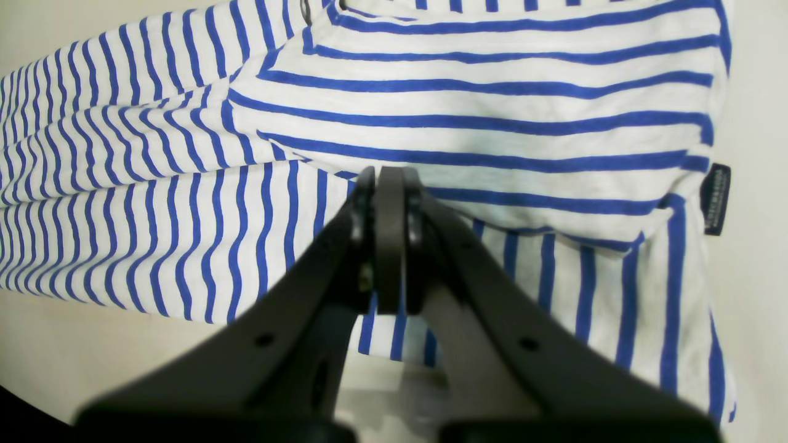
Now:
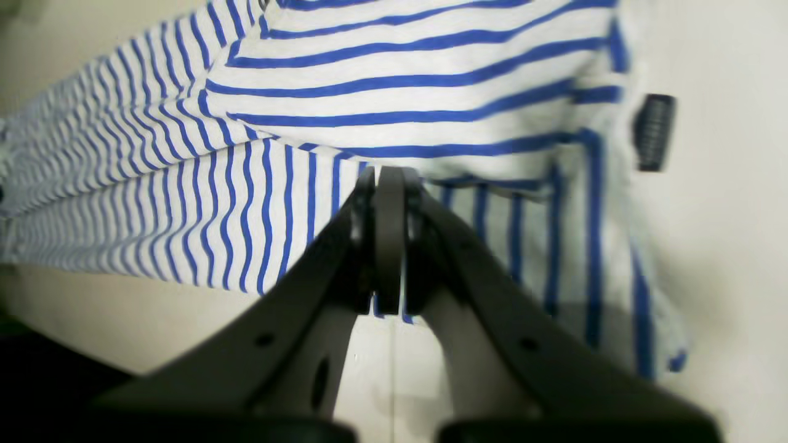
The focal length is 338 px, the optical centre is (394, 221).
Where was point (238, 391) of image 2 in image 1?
on the gripper
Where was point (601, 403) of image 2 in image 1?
on the gripper
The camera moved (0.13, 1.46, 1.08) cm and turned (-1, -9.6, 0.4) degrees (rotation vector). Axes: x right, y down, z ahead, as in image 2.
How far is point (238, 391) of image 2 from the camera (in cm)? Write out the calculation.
In image 1: it moves with the camera, so can't triangulate
Depth by eye ~ 4.8 cm
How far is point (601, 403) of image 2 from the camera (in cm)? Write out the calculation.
In image 1: it moves with the camera, so can't triangulate
Depth by eye ~ 4.8 cm
